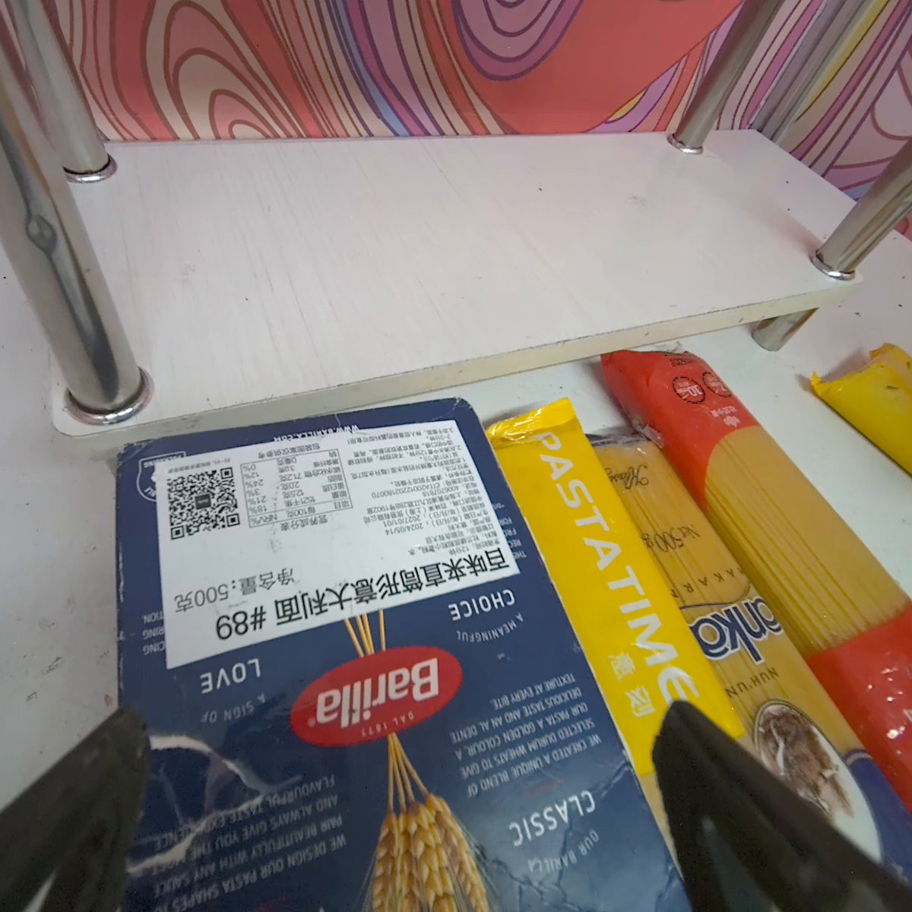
Q1. Is the wide Barilla box located at <357, 679> to your left, gripper-wise?
A1. Yes.

Q2. How far away along the pointing direction is the wide Barilla box located at <357, 679> from the gripper fingertips? Roughly is fine. Don't use digits.
A2. Four centimetres.

